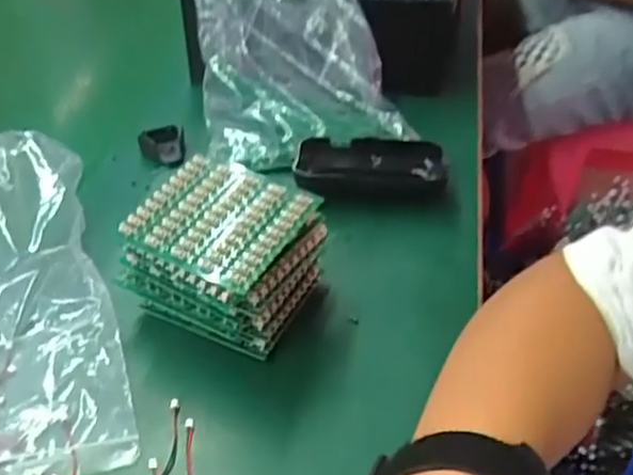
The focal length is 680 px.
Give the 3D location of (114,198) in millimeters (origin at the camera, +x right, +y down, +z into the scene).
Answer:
(-155, -30, 521)

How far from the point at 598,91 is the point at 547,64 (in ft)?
0.308

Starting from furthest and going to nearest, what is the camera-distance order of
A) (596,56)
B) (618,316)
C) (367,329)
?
(596,56) > (367,329) > (618,316)

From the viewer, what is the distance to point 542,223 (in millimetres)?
1018

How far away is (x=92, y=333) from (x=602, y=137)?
1.062m

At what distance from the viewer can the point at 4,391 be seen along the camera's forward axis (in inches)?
14.72

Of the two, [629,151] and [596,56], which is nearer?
[596,56]

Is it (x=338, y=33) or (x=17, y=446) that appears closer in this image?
(x=17, y=446)

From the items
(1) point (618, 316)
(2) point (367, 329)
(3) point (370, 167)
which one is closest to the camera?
(1) point (618, 316)

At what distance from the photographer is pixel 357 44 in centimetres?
57.7

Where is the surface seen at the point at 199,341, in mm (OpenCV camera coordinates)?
(-70, 62, 398)

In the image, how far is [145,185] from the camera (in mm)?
524

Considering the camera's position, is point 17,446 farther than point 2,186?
No

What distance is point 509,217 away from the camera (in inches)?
50.36

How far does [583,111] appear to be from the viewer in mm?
1081

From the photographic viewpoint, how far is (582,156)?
4.096 feet

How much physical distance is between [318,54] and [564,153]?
790 mm

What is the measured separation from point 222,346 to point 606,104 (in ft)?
2.918

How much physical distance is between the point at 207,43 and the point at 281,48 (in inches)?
2.70

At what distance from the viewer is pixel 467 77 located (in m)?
0.956

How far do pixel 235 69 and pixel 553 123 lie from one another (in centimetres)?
68.5

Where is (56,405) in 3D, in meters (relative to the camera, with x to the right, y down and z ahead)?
(-0.145, 0.093, 0.369)

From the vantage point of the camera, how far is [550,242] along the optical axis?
98.9cm
